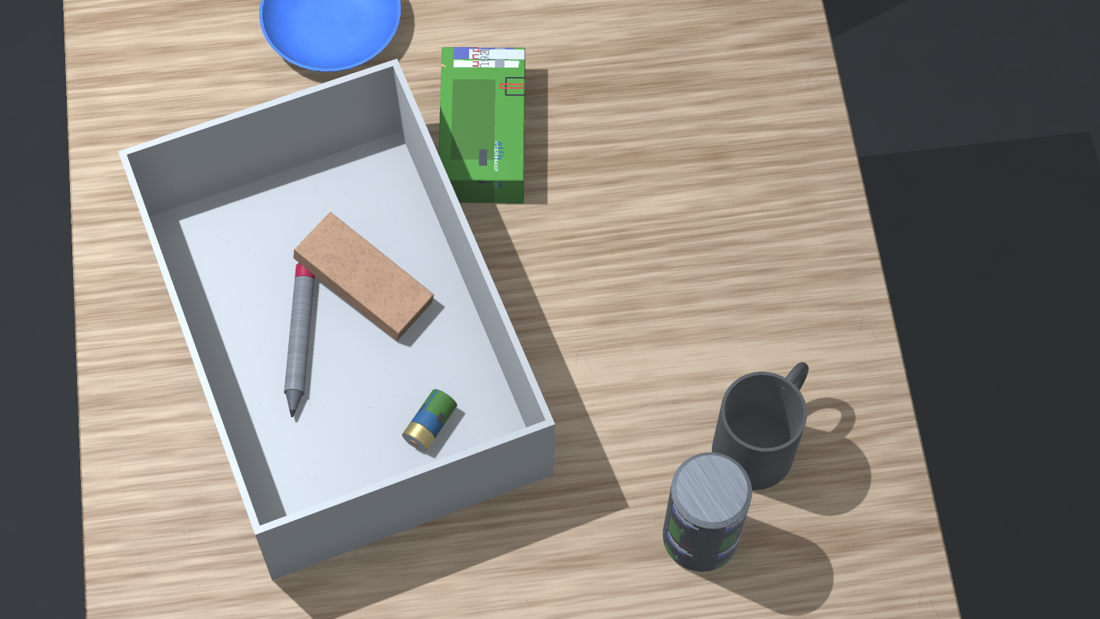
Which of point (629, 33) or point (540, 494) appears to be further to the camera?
point (629, 33)

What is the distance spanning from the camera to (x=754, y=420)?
5.944ft

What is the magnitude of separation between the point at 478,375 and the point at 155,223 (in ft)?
1.110

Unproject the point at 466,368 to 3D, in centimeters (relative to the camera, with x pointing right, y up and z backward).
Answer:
(-7.5, -5.3, -183.1)

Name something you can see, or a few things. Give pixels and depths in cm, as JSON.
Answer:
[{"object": "mug", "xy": [763, 423], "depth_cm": 181.0}, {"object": "can", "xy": [706, 511], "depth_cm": 165.0}]

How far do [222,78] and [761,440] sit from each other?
0.625 meters

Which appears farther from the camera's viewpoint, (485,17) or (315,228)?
(485,17)

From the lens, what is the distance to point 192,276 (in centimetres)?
186.7

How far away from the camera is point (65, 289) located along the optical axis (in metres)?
2.630

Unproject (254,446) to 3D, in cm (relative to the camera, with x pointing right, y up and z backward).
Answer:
(-26.1, -12.1, -179.7)

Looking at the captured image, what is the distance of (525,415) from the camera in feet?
5.869

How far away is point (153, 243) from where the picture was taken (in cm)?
175.0

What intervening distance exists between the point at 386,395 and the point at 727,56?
0.479 m

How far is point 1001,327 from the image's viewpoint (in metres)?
2.621

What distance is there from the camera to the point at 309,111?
184.0cm

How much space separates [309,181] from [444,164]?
0.134 meters

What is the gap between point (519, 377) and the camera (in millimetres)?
1741
